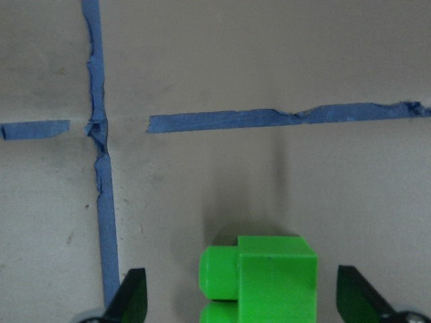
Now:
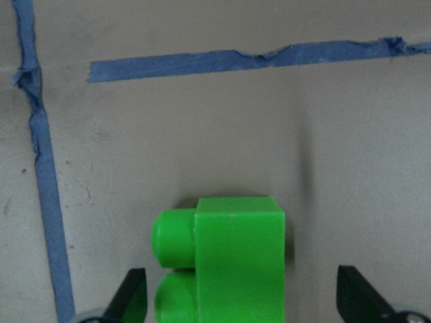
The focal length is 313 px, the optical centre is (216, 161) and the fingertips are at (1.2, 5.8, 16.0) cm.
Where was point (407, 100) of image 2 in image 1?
[425, 156]
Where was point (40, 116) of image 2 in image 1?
[104, 160]
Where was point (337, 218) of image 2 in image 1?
[361, 258]
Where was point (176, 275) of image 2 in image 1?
[219, 305]
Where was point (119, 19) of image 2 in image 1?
[176, 80]
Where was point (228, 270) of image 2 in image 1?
[267, 303]
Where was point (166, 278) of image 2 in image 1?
[209, 307]
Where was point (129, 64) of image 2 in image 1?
[183, 119]
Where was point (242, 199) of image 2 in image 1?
[277, 239]
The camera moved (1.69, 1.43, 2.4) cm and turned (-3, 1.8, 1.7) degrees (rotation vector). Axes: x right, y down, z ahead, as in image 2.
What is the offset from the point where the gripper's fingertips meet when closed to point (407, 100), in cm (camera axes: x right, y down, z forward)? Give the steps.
In image 1: (425, 156)
Lens distortion: small
Without the rotation = (425, 156) rotated by (3, -1.8, -1.7) degrees = (411, 134)
Disparity in y = 134 - 100 = 34 px
Pixels from centre = 134 - 161 = -27 px
Depth = (focal length * move down - pixels from centre * move ahead) / disparity = (313 * 1.43 - (-27) * 2.4) / 34 = (447.59 - (-64.8)) / 34 = 512.39 / 34 = 15.1 cm
Right of the camera = (x - centre x) * depth / focal length = (407 - 216) * 15.1 / 313 = 9.2 cm
Down from the camera = (y - centre y) * depth / focal length = (100 - 161) * 15.1 / 313 = -2.9 cm
From the fingertips = (right, down, depth) - fingertips = (9.2, -2.9, 15.1) - (1.2, 5.8, 16.0) = (8.0, -8.7, -0.9) cm
Would closing now pinch that exact spot? no
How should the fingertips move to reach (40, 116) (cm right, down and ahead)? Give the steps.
In image 1: (104, 160)
Lens distortion: small
Without the rotation = (104, 160) rotated by (3, -1.8, -1.7) degrees = (92, 147)
Disparity in x = 92 - 40 = 52 px
Pixels from centre = 92 - 216 = -124 px
Depth = (focal length * move right - pixels from centre * move ahead) / disparity = (313 * 1.69 - (-124) * 2.4) / 52 = (528.97 - (-297.6)) / 52 = 826.57 / 52 = 15.9 cm
Right of the camera = (x - centre x) * depth / focal length = (40 - 216) * 15.9 / 313 = -8.9 cm
Down from the camera = (y - centre y) * depth / focal length = (116 - 161) * 15.9 / 313 = -2.3 cm
From the fingertips = (right, down, depth) - fingertips = (-8.9, -2.3, 15.9) - (1.2, 5.8, 16.0) = (-10.1, -8.1, -0.1) cm
Would closing now pinch that exact spot? no
